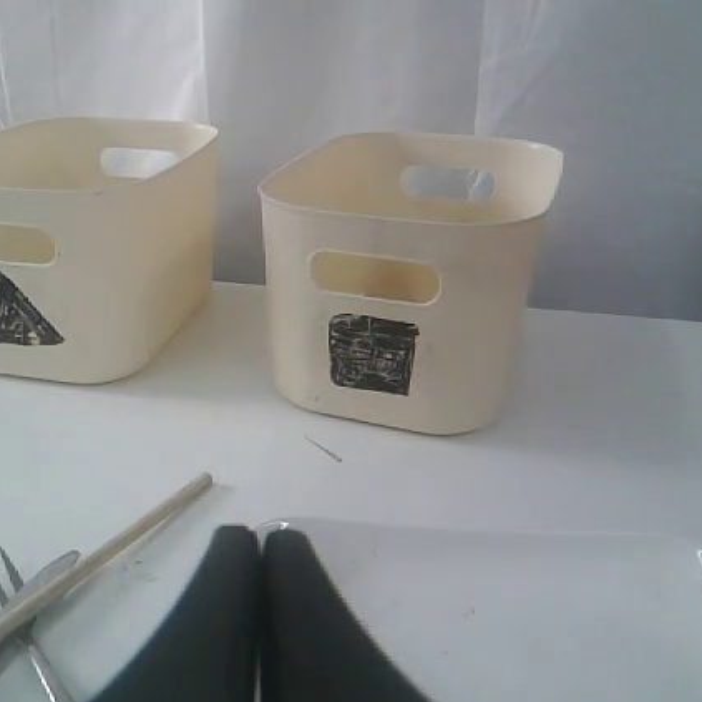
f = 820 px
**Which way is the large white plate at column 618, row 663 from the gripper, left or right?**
right

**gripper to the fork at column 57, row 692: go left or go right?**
left

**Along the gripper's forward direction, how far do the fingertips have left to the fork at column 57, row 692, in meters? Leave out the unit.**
0.167

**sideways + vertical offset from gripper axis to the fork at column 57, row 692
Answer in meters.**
0.080 to the left; 0.172 down

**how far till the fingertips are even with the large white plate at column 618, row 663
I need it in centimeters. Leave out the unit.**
17.1

